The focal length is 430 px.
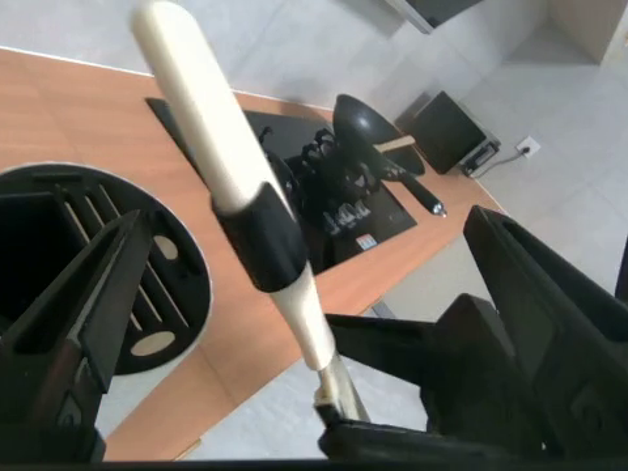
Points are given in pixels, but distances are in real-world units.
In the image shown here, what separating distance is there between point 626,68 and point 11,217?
1864 millimetres

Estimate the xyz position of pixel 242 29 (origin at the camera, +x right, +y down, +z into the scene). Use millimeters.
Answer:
(-131, -373, 761)

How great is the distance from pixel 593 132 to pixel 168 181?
158.7cm

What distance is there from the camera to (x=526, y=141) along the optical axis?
65.60 inches

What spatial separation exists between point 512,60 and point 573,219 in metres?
0.64

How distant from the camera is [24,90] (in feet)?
1.70

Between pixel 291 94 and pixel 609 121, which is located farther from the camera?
pixel 609 121

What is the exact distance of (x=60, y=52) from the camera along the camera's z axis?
56.7 cm

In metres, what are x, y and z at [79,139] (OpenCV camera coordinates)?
(-0.305, -0.125, 0.525)

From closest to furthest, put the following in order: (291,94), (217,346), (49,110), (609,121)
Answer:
(217,346)
(49,110)
(291,94)
(609,121)

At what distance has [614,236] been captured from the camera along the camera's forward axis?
5.169 feet

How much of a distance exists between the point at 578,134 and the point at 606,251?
0.43 m

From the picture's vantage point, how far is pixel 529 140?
1.66m

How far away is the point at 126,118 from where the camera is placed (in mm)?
591

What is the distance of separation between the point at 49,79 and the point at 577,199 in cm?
170.1

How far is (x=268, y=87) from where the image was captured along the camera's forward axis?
95.1cm

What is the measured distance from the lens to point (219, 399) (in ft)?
1.29

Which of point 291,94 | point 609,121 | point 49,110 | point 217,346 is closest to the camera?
point 217,346

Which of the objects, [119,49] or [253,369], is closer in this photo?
[253,369]

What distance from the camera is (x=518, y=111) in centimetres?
167.9

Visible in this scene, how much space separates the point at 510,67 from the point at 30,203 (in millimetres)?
1827

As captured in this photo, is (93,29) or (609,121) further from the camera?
(609,121)

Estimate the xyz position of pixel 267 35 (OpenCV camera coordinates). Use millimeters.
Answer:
(-90, -378, 800)
